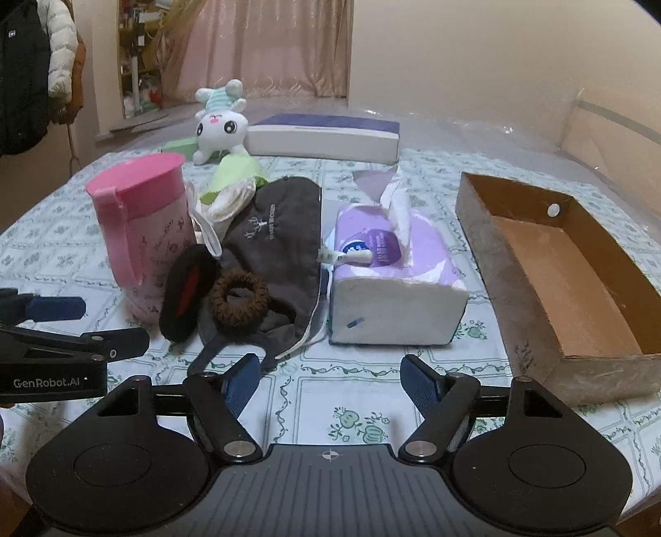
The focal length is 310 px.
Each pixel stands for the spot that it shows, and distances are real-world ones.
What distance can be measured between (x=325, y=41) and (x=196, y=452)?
2.257 metres

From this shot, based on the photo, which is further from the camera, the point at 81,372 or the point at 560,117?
the point at 560,117

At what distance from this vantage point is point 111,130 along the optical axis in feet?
4.269

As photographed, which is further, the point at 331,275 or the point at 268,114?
the point at 268,114

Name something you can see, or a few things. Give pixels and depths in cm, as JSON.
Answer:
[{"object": "purple tissue pack", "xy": [388, 281], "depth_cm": 20.5}, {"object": "brown scrunchie", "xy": [238, 295], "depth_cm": 24.3}, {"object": "patterned tablecloth", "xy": [351, 397], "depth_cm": 20.7}, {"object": "empty brown cardboard box", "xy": [578, 273], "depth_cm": 32.6}, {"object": "pink lidded cup", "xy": [143, 223], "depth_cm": 20.1}, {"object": "black scrunchie", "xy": [188, 291], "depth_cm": 22.8}]

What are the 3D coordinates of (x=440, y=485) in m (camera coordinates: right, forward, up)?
(0.022, 0.049, -0.040)

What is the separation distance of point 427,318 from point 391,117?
116.4 cm

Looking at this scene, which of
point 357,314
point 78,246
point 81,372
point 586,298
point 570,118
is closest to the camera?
point 81,372

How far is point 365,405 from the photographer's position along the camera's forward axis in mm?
201

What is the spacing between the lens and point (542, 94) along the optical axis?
111.8 cm

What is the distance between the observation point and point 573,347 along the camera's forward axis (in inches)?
9.25

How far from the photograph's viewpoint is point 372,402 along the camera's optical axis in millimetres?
203

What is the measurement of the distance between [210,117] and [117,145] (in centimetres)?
133.6

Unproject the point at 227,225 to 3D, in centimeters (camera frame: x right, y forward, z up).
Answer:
(-9.9, 28.4, 5.7)

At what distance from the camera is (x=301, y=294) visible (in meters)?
0.244

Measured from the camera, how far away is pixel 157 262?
0.225 meters

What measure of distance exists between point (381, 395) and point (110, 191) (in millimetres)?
242

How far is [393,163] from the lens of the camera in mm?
601
